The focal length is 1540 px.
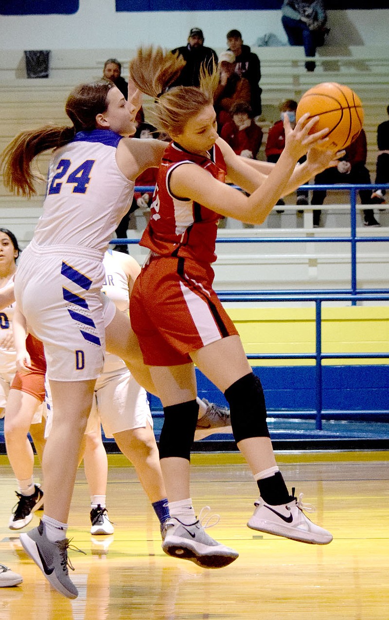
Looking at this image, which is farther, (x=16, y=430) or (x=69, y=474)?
(x=16, y=430)

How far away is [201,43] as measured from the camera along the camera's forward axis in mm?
18693

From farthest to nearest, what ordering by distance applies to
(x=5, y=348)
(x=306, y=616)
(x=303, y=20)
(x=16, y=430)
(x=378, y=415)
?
(x=303, y=20), (x=378, y=415), (x=5, y=348), (x=16, y=430), (x=306, y=616)

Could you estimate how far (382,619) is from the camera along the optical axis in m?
5.08

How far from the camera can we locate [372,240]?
44.9ft

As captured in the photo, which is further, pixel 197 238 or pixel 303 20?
pixel 303 20

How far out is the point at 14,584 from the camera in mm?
6077

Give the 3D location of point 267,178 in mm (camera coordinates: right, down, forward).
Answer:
(242, -439, 5139)

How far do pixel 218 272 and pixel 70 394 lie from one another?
12.1m

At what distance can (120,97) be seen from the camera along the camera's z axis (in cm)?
573

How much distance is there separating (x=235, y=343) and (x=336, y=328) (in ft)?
29.7

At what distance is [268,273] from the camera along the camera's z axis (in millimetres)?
17555

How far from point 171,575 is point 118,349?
41.5 inches

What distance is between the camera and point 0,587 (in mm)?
6093

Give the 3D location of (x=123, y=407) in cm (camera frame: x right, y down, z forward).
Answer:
(-35, 48, 750)

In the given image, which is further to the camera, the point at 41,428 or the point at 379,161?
the point at 379,161

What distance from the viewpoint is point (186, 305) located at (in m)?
5.39

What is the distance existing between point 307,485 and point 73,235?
185 inches

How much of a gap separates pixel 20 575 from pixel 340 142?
2344 mm

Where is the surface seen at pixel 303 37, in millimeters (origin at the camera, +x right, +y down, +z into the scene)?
(1548, -3869, 21878)

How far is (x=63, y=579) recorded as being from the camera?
5381 millimetres

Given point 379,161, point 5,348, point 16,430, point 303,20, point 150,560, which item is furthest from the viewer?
point 303,20

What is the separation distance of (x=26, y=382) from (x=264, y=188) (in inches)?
139
